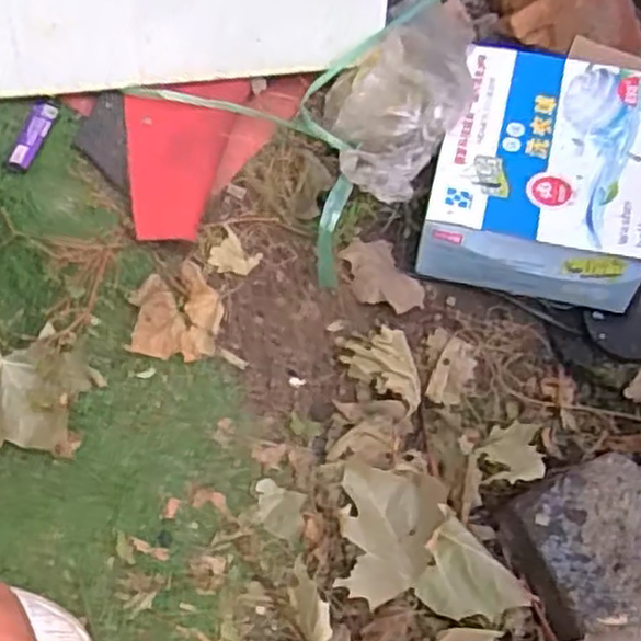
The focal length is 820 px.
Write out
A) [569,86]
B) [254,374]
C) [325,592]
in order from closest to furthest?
[325,592] < [254,374] < [569,86]

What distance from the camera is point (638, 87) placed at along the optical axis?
31.94 inches

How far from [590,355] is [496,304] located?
9.7cm

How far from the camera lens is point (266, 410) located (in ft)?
2.363

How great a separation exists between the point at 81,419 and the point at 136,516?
0.319 feet

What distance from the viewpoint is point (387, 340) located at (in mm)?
760

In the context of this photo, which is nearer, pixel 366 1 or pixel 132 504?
pixel 132 504

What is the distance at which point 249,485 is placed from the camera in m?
0.676

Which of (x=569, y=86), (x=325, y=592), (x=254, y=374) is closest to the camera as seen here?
(x=325, y=592)

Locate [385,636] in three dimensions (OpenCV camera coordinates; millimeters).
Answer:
(49, 241, 608)

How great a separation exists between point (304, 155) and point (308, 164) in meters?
0.014

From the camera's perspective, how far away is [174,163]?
760 mm

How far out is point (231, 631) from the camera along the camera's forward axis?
634 mm

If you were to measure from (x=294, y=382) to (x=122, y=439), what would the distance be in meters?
0.160

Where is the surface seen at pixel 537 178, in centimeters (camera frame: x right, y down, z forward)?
(19.3, -12.5, 75.9)

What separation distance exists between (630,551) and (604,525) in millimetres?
27

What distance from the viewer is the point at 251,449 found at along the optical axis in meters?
0.694

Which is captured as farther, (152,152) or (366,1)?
(366,1)

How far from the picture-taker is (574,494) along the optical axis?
651mm

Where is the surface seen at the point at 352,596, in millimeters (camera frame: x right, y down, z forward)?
(25, 215, 623)

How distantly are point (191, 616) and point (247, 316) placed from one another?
268mm

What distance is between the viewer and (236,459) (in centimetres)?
68.7
